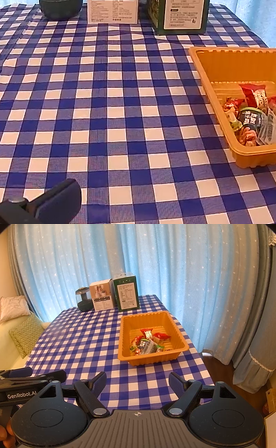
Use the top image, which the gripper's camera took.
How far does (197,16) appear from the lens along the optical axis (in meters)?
0.716

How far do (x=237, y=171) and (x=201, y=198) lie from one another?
0.236 ft

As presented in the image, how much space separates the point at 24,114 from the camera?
0.493 metres

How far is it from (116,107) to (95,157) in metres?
0.117

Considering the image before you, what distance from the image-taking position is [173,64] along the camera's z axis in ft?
2.051

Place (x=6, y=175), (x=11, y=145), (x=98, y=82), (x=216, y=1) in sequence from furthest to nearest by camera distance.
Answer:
(x=216, y=1) → (x=98, y=82) → (x=11, y=145) → (x=6, y=175)

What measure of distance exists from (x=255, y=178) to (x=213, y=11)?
65.8 cm

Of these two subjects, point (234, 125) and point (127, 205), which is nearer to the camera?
point (127, 205)

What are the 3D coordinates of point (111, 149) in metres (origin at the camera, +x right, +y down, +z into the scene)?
(-0.039, 0.053, 0.441)

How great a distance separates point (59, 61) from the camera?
62.4 centimetres

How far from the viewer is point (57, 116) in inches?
19.40

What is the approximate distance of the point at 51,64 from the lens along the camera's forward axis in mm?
616

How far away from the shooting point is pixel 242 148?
1.160 ft

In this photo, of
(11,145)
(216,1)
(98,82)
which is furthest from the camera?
(216,1)

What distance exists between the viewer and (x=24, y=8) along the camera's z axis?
88.2cm

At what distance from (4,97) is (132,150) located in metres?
0.266

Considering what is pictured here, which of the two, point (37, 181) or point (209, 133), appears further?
point (209, 133)

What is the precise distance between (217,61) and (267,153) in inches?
10.05

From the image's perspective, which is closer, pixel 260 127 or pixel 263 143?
pixel 263 143

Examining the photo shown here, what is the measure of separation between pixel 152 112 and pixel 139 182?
149mm

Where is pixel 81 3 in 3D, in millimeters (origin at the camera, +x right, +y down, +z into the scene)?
(-164, -299, 807)

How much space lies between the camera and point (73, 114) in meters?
0.498

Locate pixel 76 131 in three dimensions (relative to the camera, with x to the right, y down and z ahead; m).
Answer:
(-0.096, 0.030, 0.467)
